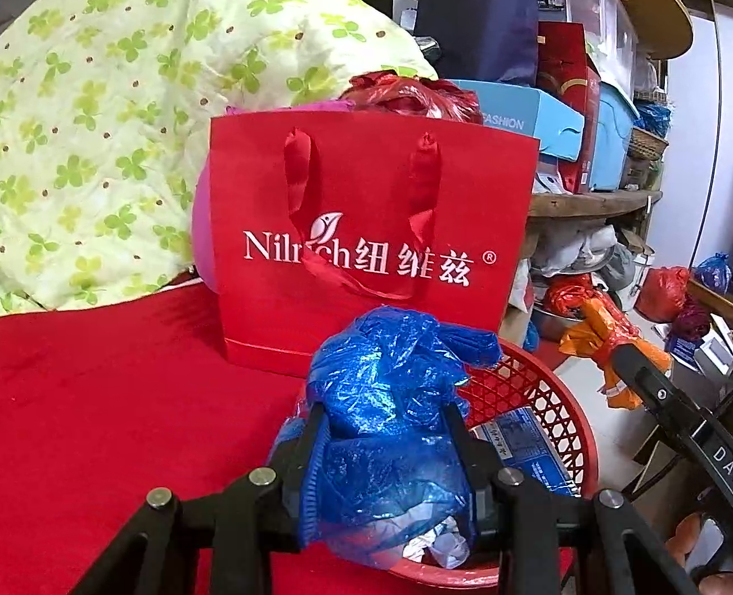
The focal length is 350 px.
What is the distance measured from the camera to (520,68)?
0.558m

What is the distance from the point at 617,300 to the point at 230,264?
5.324 ft

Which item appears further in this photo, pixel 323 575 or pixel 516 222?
pixel 516 222

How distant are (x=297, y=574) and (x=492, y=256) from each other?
14.47 inches

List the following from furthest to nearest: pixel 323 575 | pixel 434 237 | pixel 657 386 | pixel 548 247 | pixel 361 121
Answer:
pixel 548 247 > pixel 434 237 > pixel 361 121 > pixel 323 575 > pixel 657 386

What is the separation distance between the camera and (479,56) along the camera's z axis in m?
0.531

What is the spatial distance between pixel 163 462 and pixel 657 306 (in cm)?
214.2

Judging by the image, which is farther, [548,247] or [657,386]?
[548,247]

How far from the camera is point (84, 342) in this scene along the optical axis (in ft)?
1.639

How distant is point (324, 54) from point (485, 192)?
17.55 inches

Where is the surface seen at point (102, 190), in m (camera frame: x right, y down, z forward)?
(-0.737, -0.315, 0.723)

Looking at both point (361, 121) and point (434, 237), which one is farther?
point (434, 237)

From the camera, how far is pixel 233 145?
13.34 inches

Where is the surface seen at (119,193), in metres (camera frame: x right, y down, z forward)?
(-0.689, -0.303, 0.753)

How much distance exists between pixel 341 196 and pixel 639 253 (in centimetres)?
172.5

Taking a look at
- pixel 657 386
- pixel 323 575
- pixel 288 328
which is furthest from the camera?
pixel 288 328

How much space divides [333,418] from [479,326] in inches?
12.35

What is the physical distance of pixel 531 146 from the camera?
28.7 centimetres

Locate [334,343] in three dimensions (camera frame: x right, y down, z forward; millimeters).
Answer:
(-12, 17, 127)

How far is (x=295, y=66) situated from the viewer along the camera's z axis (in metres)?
0.557

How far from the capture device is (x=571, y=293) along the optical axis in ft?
3.653

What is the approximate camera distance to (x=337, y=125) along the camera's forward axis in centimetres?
30.9

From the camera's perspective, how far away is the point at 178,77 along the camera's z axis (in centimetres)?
63.3
